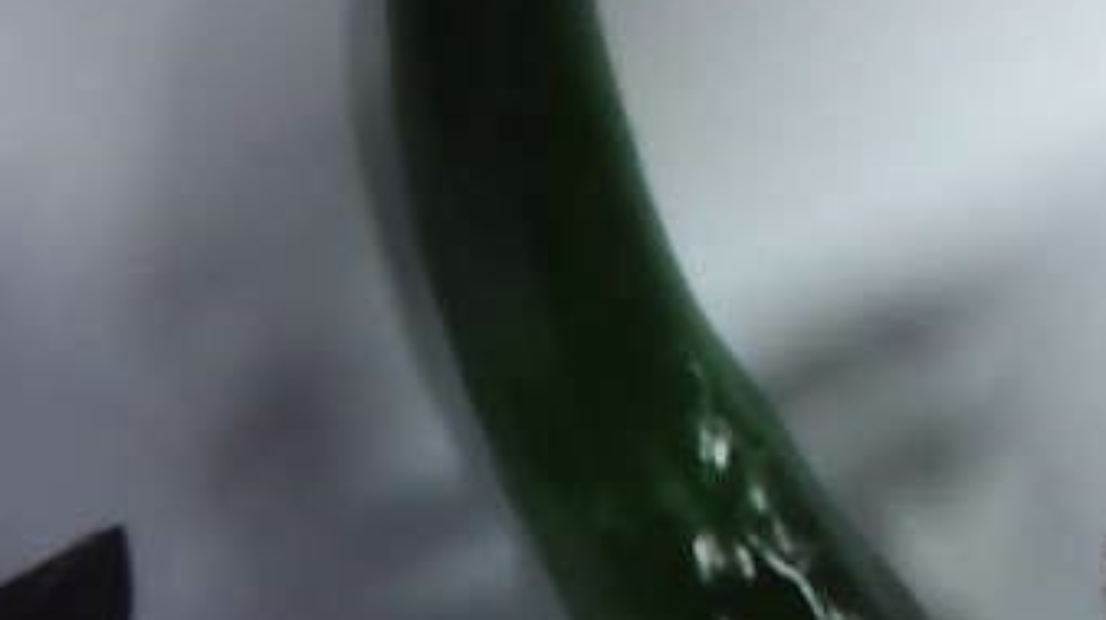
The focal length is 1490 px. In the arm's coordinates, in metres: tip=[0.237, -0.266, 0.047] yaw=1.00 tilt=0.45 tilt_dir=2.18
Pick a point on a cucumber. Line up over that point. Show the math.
Cucumber: pixel (618, 375)
Going straight down, the gripper lands at: (624, 575)
Offset right in the picture ≈ -0.001 m
Offset up in the picture ≈ 0.017 m
Picture right, in the arm's axes = (cos(yaw), sin(yaw)) = (cos(1.00), sin(1.00)) = (0.540, 0.841)
Picture up, in the arm's axes = (-sin(yaw), cos(yaw)) = (-0.841, 0.540)
Move = offset right × picture right + offset up × picture up = -0.001 × (0.540, 0.841) + 0.017 × (-0.841, 0.540) = (-0.015, 0.008) m
Goal = tip + move = (0.237, -0.266) + (-0.015, 0.008) = (0.222, -0.258) m
Length of the move = √((-0.015)² + 0.008²) = 0.017 m
Lined up already (within 0.02 m)? 0.017 < 0.02, so yes
